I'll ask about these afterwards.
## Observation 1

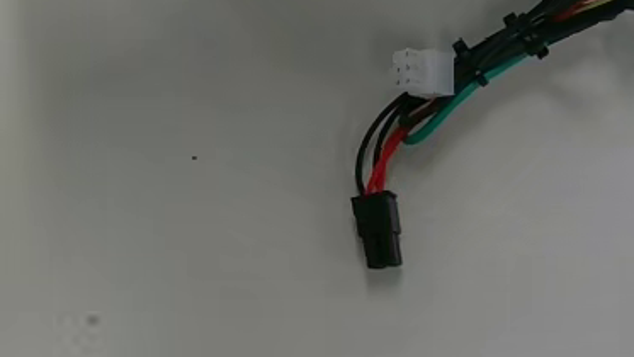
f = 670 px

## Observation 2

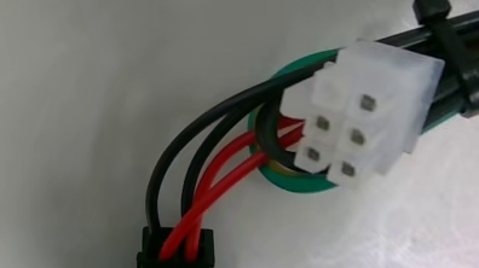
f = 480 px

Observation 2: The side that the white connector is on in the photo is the right.
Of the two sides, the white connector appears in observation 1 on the right.
